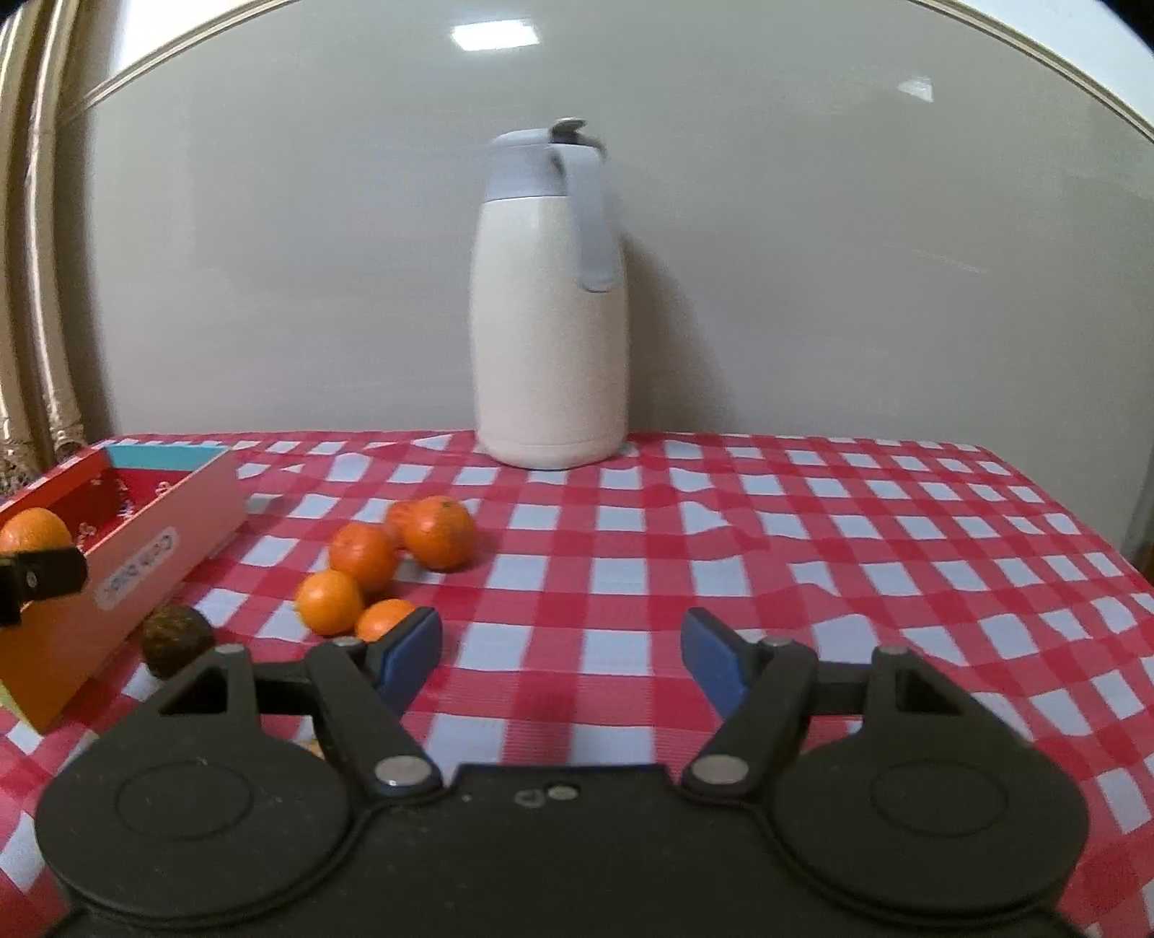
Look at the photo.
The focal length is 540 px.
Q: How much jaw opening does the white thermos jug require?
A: About 11.9 centimetres.
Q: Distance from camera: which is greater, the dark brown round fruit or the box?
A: The box is the more distant one.
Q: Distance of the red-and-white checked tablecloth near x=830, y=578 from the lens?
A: Looks like 27.4 centimetres.
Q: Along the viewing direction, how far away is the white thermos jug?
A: The white thermos jug sits about 37.0 centimetres away.
